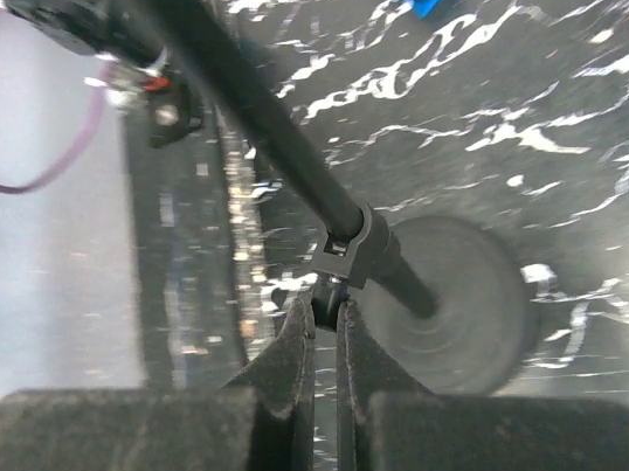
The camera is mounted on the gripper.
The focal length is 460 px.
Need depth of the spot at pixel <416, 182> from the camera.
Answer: 11.8in
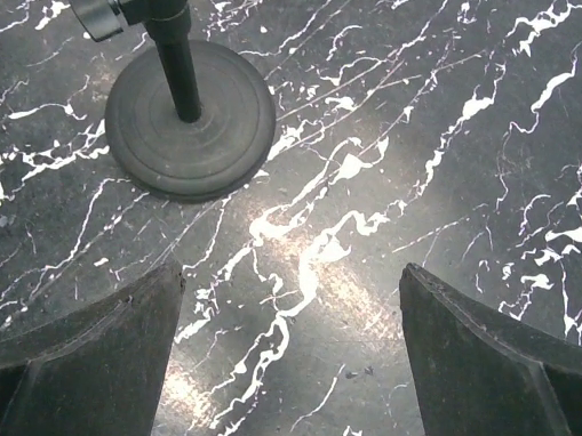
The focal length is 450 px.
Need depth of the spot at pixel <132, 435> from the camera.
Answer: 4.1in
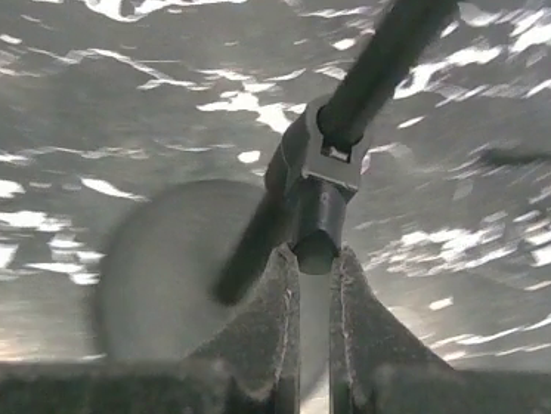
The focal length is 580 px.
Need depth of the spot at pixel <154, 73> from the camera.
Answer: 12.1in
